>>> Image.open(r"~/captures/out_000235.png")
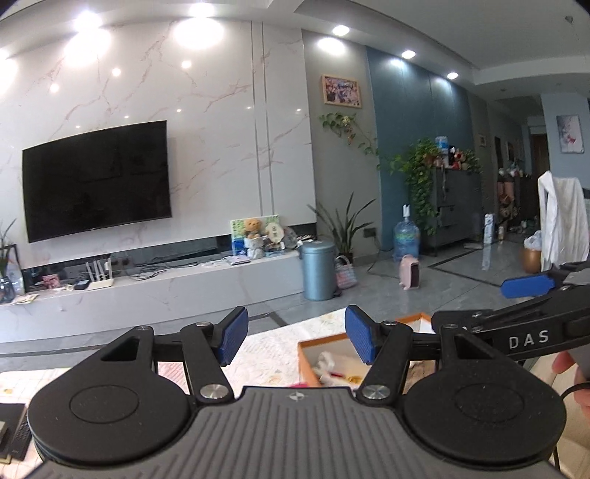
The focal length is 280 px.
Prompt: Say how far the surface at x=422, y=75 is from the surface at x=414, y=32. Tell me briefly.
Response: approx 1.8 feet

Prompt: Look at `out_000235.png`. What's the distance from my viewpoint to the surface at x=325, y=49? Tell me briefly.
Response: Maybe 6.7 feet.

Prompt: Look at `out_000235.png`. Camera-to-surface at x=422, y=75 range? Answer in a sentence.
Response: Its depth is about 8.4 feet.

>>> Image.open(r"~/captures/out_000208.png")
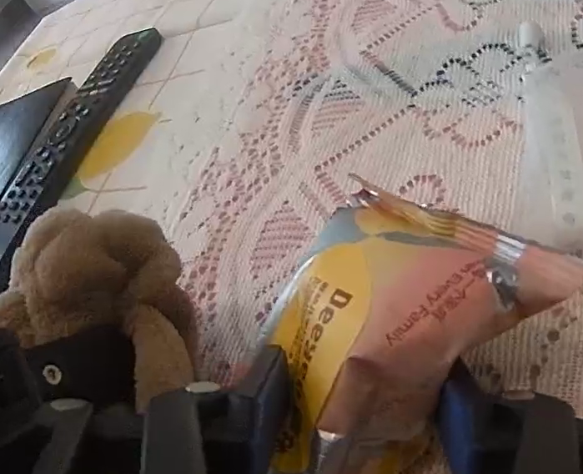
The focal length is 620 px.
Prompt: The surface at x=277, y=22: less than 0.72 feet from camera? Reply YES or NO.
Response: NO.

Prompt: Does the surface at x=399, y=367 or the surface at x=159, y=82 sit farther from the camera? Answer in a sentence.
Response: I think the surface at x=159, y=82.

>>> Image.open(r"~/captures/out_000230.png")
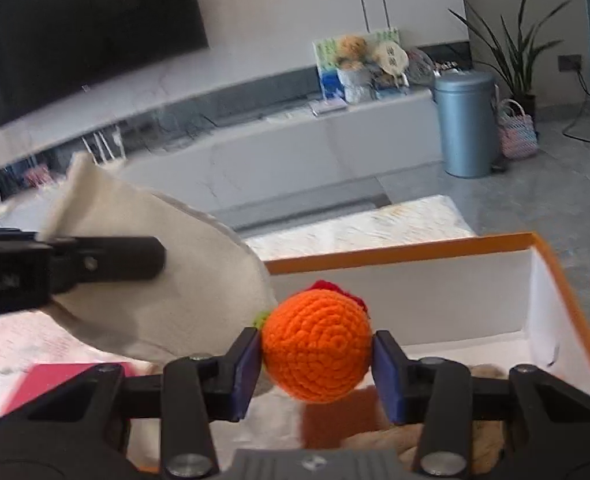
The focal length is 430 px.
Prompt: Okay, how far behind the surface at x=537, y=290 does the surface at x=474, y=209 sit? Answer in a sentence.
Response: The surface at x=474, y=209 is 3.4 feet farther back.

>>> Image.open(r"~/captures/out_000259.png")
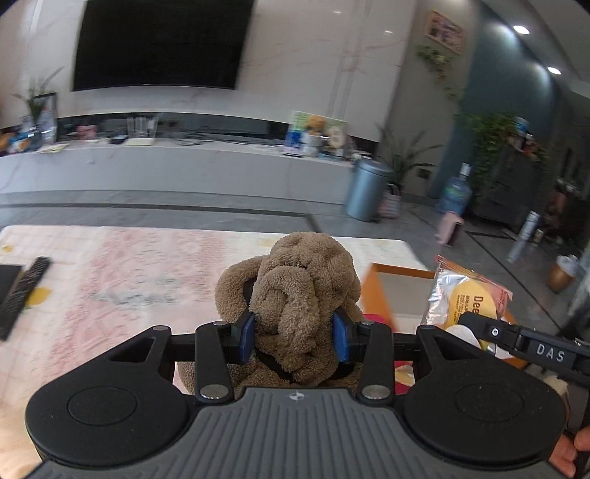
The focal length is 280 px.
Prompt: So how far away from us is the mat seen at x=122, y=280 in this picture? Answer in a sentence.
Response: That's 1.4 feet.

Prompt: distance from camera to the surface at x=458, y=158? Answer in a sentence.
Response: I'd estimate 7.3 feet.

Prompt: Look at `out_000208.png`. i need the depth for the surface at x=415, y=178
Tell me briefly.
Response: Roughly 0.7 feet.

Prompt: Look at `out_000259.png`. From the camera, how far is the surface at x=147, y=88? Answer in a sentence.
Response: I'd estimate 4.5 feet.

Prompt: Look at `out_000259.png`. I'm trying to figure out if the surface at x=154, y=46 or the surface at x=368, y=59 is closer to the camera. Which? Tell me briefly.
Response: The surface at x=154, y=46, it seems.

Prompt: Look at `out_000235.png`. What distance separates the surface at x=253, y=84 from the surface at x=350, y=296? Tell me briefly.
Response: Best guess: 5.7 feet.

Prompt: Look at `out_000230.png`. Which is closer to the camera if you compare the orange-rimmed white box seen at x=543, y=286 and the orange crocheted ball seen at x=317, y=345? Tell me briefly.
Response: The orange crocheted ball, it seems.

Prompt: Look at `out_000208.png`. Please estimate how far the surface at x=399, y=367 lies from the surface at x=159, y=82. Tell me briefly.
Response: Looks like 1.0 feet.

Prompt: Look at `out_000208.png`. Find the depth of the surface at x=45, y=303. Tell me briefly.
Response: Depth: 0.5 feet.

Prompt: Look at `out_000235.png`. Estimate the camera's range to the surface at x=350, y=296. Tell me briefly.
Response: Roughly 6.2 feet from the viewpoint.

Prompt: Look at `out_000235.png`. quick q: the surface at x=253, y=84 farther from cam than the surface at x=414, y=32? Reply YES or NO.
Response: NO.

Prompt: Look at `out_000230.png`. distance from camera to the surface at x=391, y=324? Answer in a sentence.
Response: Its depth is about 1.2 feet.

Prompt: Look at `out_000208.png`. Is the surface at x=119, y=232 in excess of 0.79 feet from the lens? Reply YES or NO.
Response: NO.

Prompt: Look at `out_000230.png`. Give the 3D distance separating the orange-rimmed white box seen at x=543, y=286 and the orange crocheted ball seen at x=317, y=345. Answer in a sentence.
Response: The distance is about 0.8 feet.

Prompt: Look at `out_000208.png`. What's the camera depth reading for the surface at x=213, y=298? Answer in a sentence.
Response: The camera is 0.8 feet from the surface at x=213, y=298.

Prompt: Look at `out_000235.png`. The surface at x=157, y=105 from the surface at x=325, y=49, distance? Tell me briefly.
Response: Looks like 5.1 feet.

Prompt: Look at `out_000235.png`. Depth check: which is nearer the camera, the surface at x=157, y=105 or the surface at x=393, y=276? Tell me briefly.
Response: the surface at x=157, y=105

